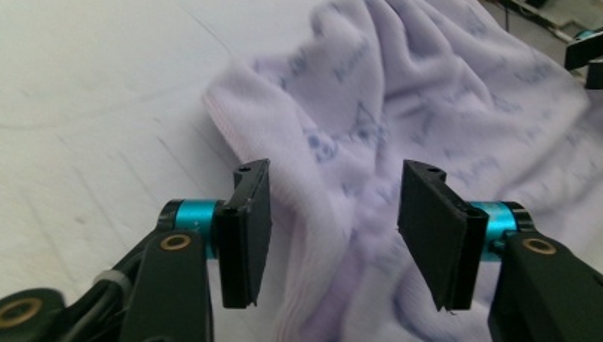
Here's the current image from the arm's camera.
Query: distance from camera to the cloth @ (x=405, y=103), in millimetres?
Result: 204
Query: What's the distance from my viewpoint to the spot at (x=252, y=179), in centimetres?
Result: 8.8
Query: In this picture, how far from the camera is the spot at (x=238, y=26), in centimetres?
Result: 25.9
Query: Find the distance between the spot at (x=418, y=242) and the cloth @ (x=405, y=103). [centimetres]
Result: 13.4
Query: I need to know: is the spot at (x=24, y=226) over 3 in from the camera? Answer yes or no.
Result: Yes.
